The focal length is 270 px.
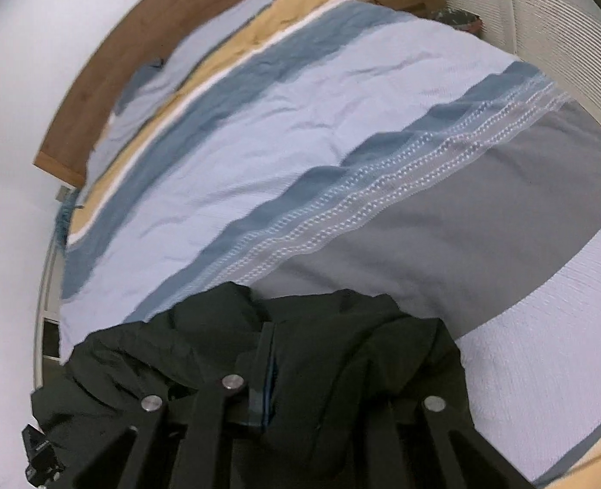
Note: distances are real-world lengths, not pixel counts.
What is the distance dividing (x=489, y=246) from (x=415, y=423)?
8.04 inches

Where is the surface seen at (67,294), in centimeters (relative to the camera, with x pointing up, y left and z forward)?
(-19.3, 98.9, 78.6)

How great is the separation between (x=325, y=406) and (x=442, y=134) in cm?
30.9

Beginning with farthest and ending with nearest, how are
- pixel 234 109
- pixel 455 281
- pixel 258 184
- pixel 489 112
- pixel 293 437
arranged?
pixel 234 109 → pixel 258 184 → pixel 489 112 → pixel 455 281 → pixel 293 437

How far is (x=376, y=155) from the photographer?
29.8 centimetres

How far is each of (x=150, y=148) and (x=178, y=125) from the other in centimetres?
15.5

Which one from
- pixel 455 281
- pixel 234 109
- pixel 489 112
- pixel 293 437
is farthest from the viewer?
pixel 234 109

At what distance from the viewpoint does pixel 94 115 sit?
0.994m

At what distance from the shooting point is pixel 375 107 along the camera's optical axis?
13.14 inches

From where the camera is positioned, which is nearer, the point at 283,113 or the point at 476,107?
the point at 476,107

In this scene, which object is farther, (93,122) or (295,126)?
(93,122)

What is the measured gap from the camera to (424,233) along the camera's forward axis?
0.776 feet

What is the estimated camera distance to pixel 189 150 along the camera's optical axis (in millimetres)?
577

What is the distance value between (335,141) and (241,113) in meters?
0.284

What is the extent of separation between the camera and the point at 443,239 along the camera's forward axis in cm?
22.5

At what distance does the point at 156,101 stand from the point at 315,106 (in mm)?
865

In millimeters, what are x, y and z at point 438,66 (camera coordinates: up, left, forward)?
(280, -215, 302)

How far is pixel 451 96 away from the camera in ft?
0.899

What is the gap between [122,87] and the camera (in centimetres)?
95.4

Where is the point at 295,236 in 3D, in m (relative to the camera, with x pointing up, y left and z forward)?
(0.010, 0.006, 0.316)

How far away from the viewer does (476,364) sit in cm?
17.0

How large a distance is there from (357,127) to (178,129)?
58.7 centimetres

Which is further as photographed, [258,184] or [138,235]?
[138,235]
